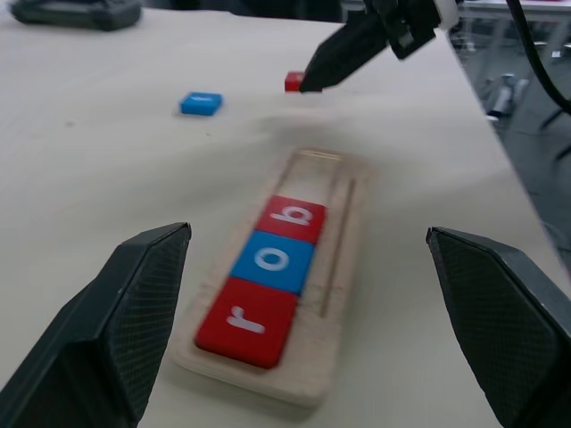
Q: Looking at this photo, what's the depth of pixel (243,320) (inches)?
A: 5.1
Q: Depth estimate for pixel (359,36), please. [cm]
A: 24.2
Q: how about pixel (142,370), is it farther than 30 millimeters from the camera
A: yes
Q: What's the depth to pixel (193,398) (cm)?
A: 11.7
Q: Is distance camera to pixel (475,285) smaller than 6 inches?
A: yes
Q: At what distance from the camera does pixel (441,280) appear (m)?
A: 0.098
